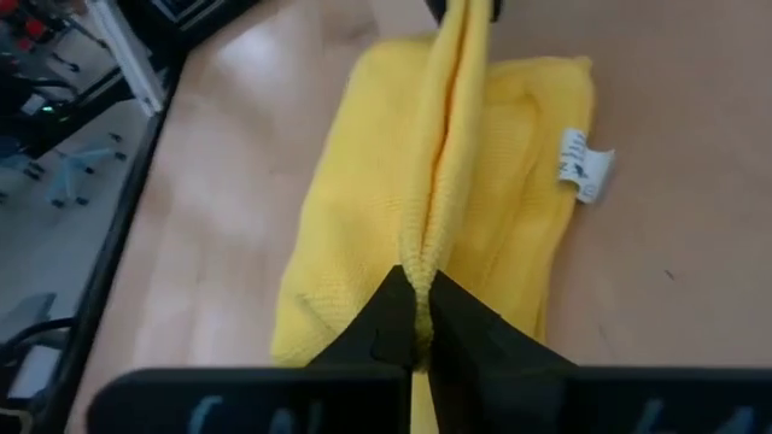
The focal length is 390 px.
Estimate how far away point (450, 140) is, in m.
0.121
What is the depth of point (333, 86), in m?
0.259
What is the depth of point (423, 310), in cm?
8.6
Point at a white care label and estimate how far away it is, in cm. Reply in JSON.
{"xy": [585, 164], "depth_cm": 13.3}
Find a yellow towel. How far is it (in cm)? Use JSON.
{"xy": [438, 197], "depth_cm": 11.1}
